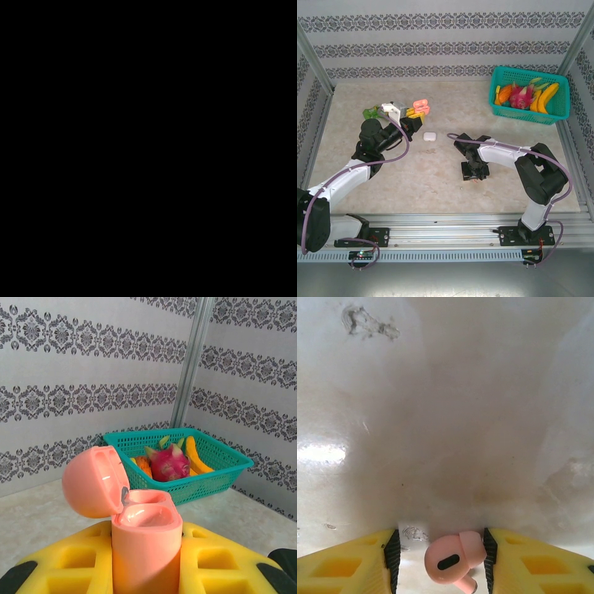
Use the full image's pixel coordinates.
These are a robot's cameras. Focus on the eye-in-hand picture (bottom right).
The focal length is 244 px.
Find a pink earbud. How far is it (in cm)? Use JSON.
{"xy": [452, 559], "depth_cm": 8.4}
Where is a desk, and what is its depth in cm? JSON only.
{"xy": [428, 421], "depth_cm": 7.1}
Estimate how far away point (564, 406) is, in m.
0.069
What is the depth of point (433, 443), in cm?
7.4
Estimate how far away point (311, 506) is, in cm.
8.5
